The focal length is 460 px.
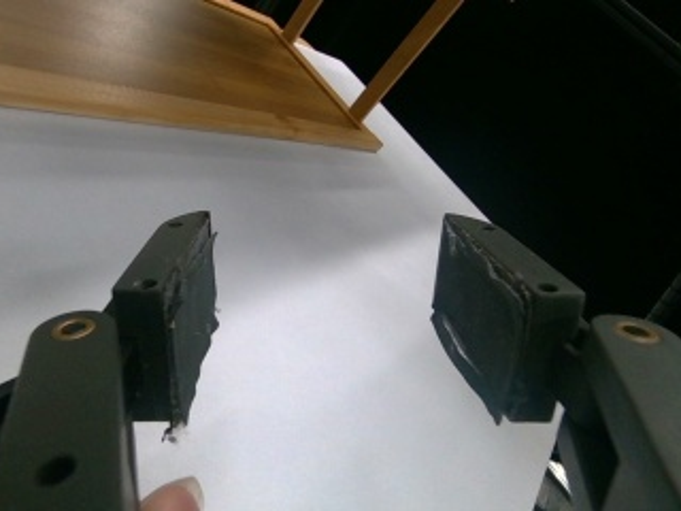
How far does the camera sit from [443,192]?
579mm

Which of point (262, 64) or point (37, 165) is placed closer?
point (37, 165)

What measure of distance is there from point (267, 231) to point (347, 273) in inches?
2.47

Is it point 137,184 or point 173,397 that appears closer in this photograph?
point 173,397

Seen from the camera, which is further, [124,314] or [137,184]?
[137,184]

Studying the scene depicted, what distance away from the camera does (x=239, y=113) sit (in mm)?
330

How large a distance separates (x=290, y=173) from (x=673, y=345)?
29.7 centimetres

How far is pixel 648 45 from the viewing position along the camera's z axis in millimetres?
1090

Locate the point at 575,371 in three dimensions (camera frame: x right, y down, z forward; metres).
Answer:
(0.037, 0.019, 0.077)

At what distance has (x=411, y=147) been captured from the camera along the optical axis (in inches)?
24.43

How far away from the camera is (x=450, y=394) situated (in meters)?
0.29

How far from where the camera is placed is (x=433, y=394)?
27.7 centimetres

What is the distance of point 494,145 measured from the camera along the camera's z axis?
126.7 centimetres

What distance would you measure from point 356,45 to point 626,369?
161.2 centimetres

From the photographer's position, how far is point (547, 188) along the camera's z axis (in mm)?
1212

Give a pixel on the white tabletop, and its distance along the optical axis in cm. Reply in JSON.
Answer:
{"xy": [7, 201], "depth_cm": 17.0}

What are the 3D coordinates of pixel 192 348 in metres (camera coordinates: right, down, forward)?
(-0.029, 0.018, 0.089)

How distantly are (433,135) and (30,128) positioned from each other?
4.096ft
